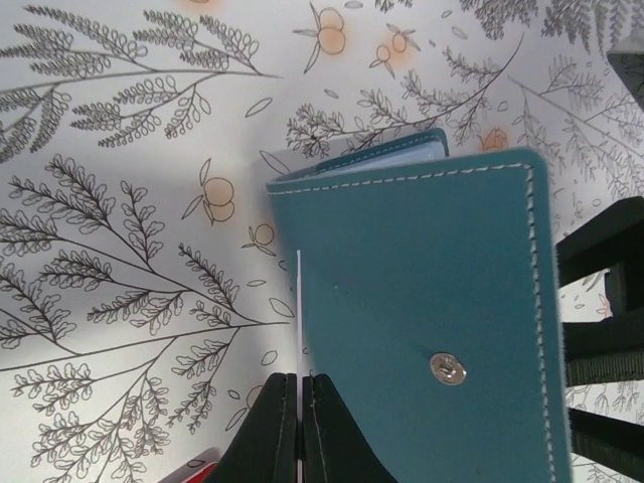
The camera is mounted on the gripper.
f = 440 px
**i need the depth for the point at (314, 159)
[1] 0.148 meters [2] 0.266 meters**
1

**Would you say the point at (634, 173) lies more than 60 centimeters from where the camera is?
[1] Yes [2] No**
2

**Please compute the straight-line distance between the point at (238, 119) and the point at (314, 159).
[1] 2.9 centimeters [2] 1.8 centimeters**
1

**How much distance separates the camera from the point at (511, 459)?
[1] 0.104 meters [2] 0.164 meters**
1

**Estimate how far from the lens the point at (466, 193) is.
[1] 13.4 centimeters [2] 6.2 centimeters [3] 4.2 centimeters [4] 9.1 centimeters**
4

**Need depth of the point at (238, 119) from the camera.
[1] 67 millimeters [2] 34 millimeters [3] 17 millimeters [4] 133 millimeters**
4

